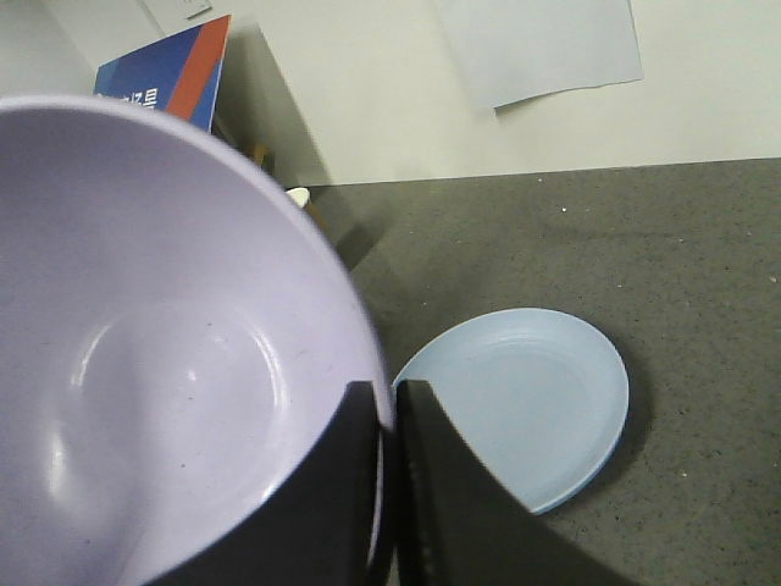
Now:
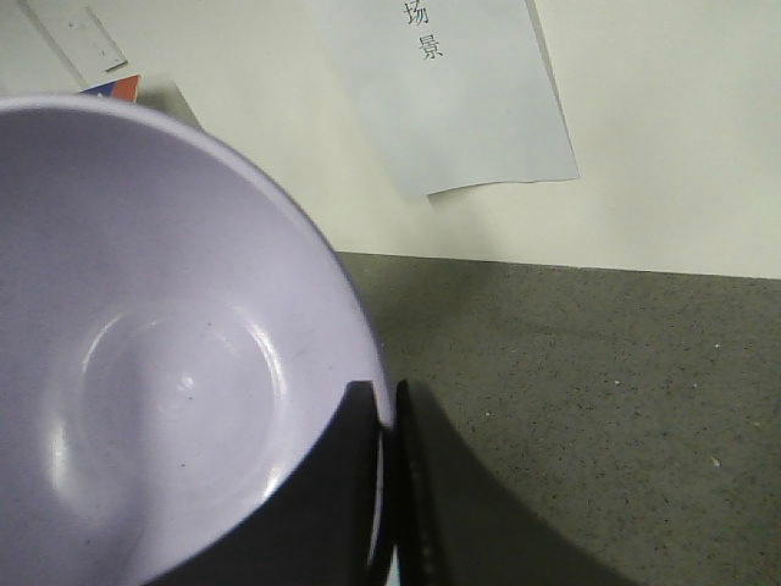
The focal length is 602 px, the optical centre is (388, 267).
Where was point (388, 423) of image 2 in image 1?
on the gripper
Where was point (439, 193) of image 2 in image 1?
[507, 105]
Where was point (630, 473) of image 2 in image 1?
[699, 296]
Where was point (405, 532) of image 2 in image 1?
on the gripper
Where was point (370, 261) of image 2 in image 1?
[434, 184]
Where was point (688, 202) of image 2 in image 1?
[738, 90]
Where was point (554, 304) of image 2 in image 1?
[616, 195]
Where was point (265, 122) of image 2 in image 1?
[344, 55]
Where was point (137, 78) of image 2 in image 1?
[227, 18]
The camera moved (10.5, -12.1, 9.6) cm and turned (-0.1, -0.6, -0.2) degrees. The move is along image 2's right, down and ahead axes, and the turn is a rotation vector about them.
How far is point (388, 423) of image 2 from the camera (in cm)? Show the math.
Match in image 1: it moves with the camera, so can't triangulate
Estimated depth ~ 10.4 cm
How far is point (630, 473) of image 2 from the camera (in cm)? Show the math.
Match in image 1: (699, 296)
Lens distortion: small
Without the rotation = (699, 296) rotated by (0.1, 0.6, 0.2) degrees = (707, 296)
Parallax in y = 296 - 473 = -177 px
Pixels from centre = 296 - 267 = 29 px
Depth = (focal length * move down - pixels from centre * move ahead) / parallax = (602 * (-12.1) - 29 * 9.6) / (-177) = (-7284.2 - 278.4) / (-177) = -7562.6 / (-177) = 42.7 cm
